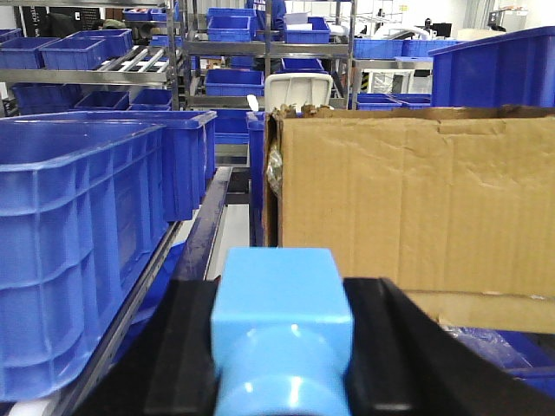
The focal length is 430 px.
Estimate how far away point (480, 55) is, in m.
0.90
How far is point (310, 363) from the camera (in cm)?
8.0
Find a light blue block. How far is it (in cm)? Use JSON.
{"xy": [282, 325], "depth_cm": 8.7}
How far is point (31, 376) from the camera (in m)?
0.30
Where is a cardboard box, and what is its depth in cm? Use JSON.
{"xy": [416, 199], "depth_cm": 38.5}
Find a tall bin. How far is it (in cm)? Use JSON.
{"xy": [79, 251], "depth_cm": 32.5}
